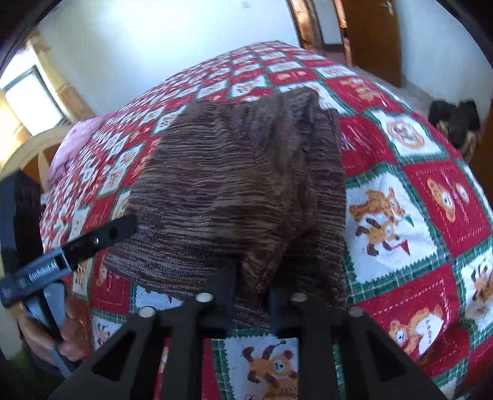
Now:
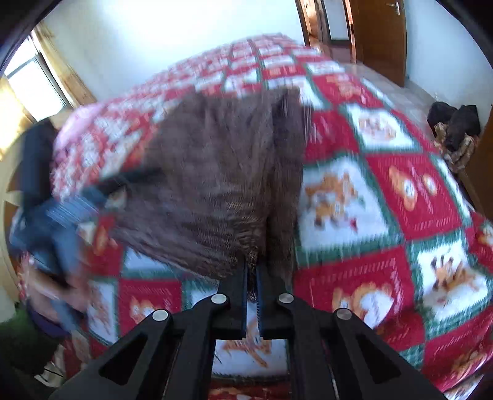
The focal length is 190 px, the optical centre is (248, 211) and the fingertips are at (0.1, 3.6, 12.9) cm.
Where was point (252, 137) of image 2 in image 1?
[277, 145]
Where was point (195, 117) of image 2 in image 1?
[203, 126]
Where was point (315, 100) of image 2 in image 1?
[335, 105]
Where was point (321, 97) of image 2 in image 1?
[341, 101]
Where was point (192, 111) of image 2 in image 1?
[199, 120]
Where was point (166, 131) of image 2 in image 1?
[171, 143]
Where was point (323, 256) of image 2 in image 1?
[379, 285]
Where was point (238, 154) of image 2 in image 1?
[262, 164]
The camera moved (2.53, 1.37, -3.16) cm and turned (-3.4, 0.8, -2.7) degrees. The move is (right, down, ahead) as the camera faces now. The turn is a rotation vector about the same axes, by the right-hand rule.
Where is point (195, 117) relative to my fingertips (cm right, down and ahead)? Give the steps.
In image 1: (203, 126)
Lens distortion: too large to triangulate
Estimated depth: about 23.4 cm
Right of the camera: about -7.5 cm
Down from the camera: about -13.1 cm
Offset = (right, down, depth) - fingertips = (-7.5, -13.1, 23.4) - (0.1, 3.6, 12.9) = (-7.6, -16.7, 10.5) cm
Between the fingers? no
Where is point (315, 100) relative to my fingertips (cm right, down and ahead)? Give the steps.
In image 1: (335, 105)
Lens distortion: too large to triangulate
Estimated depth: about 23.5 cm
Right of the camera: about 9.9 cm
Down from the camera: about -16.6 cm
Offset = (right, down, depth) - fingertips = (9.9, -16.6, 23.5) - (0.1, 3.6, 12.9) = (9.8, -20.2, 10.6) cm
Between the fingers? no
